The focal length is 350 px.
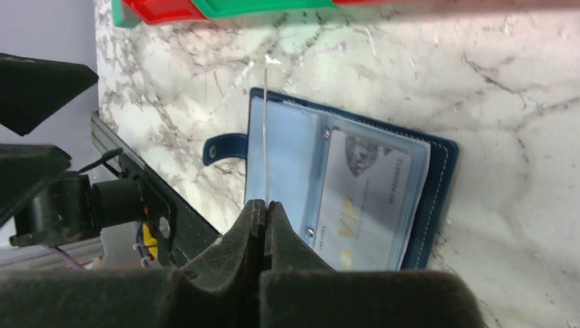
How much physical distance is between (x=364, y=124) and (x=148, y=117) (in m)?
0.344

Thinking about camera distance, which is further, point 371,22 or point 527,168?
point 371,22

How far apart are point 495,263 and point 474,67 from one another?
88mm

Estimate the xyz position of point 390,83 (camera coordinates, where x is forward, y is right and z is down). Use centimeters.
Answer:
(18.6, 5.3, -4.3)

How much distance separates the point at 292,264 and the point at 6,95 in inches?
9.00

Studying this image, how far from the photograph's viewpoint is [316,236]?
23.1 cm

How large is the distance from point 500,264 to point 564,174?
0.155 feet

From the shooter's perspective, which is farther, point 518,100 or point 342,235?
point 342,235

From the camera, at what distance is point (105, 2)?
52.2cm

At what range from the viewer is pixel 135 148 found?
0.509 m

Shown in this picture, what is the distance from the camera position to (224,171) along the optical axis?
0.324 meters

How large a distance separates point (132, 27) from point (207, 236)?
290mm

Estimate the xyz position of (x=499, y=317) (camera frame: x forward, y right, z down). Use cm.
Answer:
(16.0, 9.5, 7.0)

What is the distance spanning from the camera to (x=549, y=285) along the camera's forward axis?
0.144 meters

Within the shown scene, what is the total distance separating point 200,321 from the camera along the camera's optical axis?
44mm

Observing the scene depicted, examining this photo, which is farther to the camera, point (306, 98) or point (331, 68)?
point (306, 98)

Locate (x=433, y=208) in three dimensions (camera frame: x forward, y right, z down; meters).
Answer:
(0.171, 0.070, 0.022)

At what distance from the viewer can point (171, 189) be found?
42.6cm

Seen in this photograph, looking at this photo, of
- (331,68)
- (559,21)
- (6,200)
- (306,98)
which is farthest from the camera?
(306,98)

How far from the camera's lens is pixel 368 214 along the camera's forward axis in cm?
19.7

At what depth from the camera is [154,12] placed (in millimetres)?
308

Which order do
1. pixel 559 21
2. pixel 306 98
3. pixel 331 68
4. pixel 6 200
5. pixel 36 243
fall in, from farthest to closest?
1. pixel 36 243
2. pixel 306 98
3. pixel 331 68
4. pixel 6 200
5. pixel 559 21

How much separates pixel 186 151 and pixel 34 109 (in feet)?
0.555
